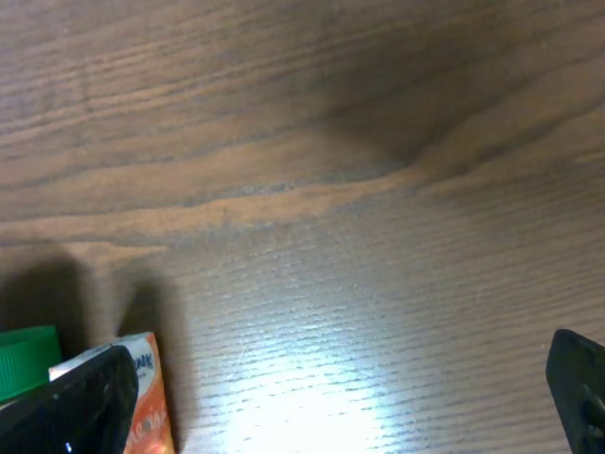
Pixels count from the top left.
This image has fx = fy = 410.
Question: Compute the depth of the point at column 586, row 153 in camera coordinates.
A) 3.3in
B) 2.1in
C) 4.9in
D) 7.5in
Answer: D) 7.5in

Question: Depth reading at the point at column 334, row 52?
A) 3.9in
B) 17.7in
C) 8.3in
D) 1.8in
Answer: C) 8.3in

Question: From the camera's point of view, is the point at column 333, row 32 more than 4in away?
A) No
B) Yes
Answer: B) Yes

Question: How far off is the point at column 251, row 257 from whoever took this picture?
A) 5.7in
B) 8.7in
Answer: B) 8.7in

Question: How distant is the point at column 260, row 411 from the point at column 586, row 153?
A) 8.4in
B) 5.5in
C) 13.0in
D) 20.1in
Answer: A) 8.4in

